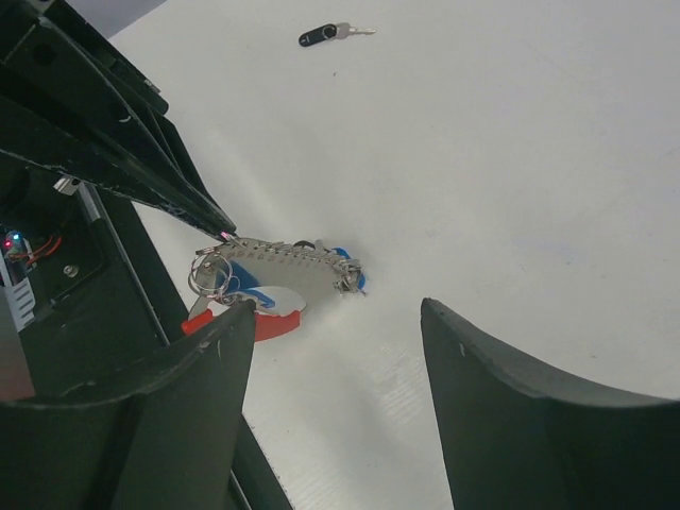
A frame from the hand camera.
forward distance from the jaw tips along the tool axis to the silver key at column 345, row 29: 44 centimetres
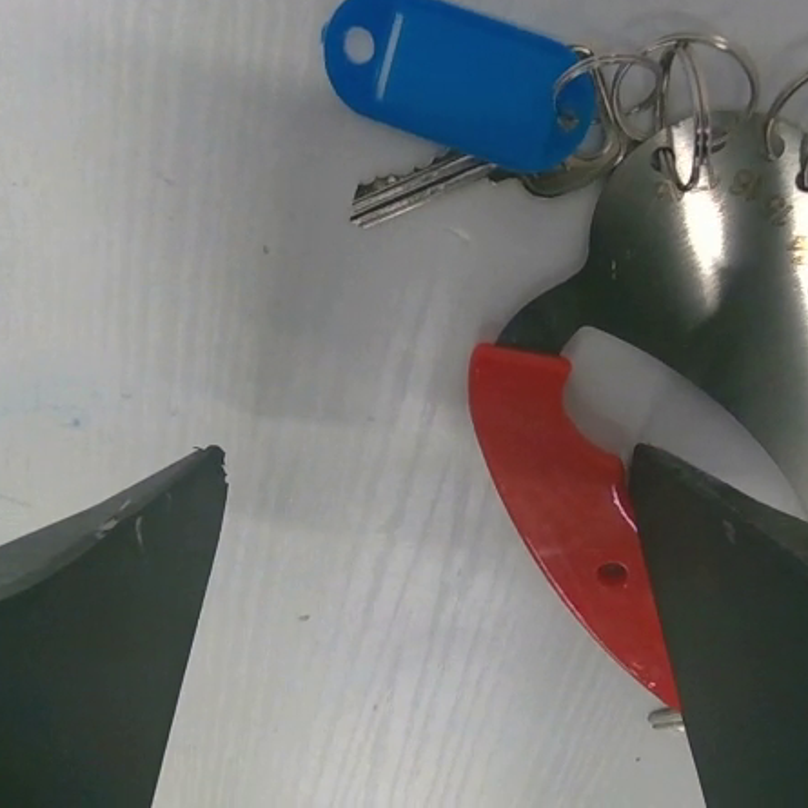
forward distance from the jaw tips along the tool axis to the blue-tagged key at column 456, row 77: 4 centimetres
